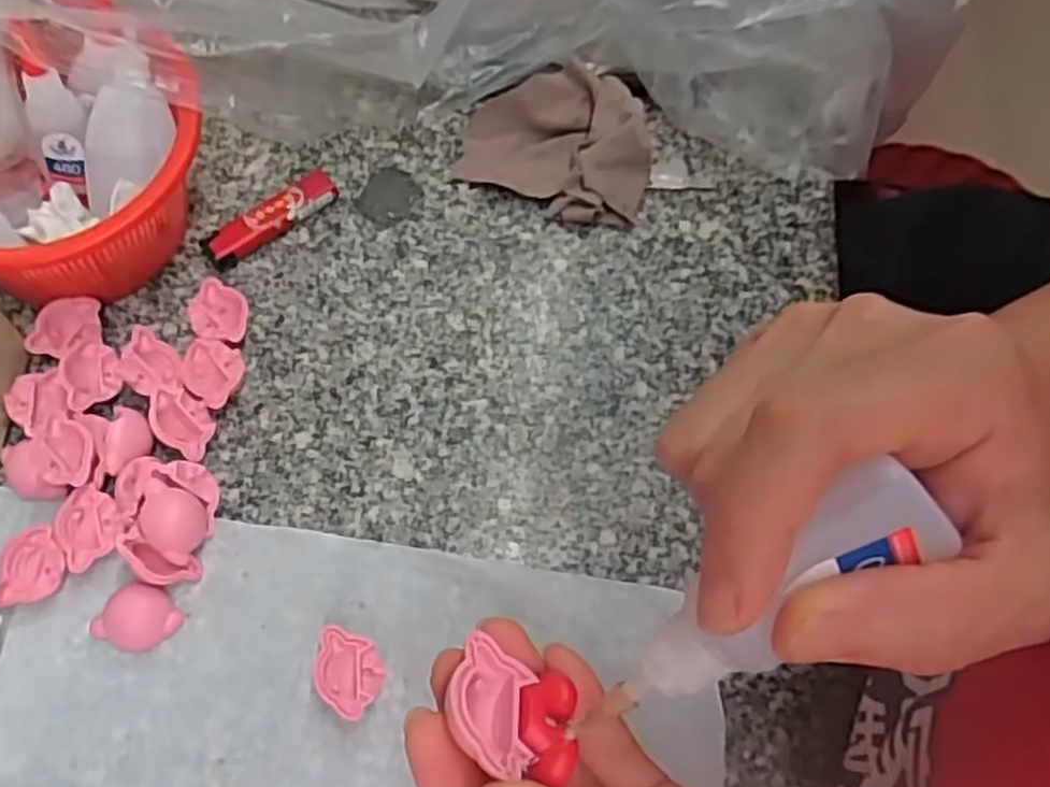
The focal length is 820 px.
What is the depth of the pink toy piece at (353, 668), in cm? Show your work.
Edge pixels: (349, 631), (349, 722)
True span ≈ 3.8 cm
Span in the image = 722 - 631 = 91 px
Depth = focal length × true span / span in the image = 820 × 3.8 / 91 = 34.2 cm
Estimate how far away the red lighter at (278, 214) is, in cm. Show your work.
Edge pixels: (206, 258), (334, 182)
True span ≈ 7.6 cm
Span in the image = √((334 - 206)² + (258 - 182)²) = 149 px
Depth = focal length × true span / span in the image = 820 × 7.6 / 149 = 41.8 cm
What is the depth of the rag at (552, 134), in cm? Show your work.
Edge pixels: (453, 167), (652, 167)
True span ≈ 10.4 cm
Span in the image = 652 - 453 = 199 px
Depth = focal length × true span / span in the image = 820 × 10.4 / 199 = 42.9 cm
